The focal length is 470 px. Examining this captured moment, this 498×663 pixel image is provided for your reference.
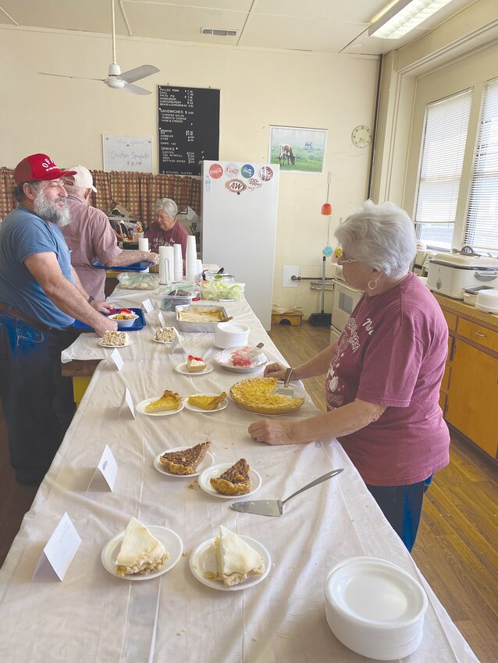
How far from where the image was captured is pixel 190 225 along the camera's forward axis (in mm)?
5770

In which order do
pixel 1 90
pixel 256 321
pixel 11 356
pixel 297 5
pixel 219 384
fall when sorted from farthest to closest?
pixel 1 90, pixel 297 5, pixel 256 321, pixel 11 356, pixel 219 384

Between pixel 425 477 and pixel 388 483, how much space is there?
0.12 meters

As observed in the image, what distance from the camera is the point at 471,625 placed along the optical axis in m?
1.72

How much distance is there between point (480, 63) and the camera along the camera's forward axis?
13.2 ft

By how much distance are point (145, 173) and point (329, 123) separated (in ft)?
7.57

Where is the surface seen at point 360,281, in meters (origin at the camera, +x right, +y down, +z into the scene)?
(0.34, -0.15, 1.41)

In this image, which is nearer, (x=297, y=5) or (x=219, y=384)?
(x=219, y=384)

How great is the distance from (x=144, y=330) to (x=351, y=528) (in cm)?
165

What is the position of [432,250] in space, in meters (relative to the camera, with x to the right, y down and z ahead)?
(1.91, -0.84, 4.83)

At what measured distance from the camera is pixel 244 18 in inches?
179

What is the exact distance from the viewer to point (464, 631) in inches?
66.7

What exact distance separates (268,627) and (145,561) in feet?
0.78

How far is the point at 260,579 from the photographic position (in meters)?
0.83

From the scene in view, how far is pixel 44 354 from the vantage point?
226 cm

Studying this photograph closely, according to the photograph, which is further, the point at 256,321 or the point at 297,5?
the point at 297,5

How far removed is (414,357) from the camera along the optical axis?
4.22 feet

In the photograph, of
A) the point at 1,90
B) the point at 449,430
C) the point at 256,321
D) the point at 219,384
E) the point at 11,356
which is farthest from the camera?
the point at 1,90

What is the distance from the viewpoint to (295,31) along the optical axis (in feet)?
15.9

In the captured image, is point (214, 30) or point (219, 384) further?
point (214, 30)

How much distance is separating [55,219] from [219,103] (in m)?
3.93

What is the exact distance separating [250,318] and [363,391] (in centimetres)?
147

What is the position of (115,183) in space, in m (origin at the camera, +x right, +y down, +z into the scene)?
(-1.57, -1.74, 5.47)
